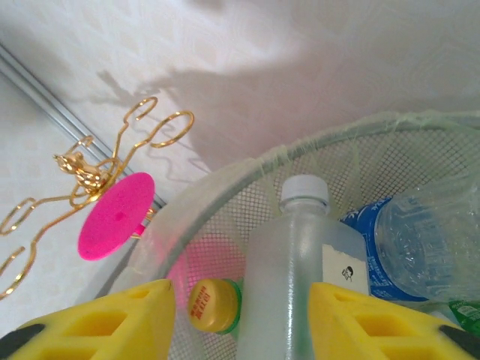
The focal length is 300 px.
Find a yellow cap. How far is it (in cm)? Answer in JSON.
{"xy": [214, 304], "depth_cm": 17.0}
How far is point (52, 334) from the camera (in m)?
0.06
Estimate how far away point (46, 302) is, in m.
0.60
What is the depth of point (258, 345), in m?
0.14
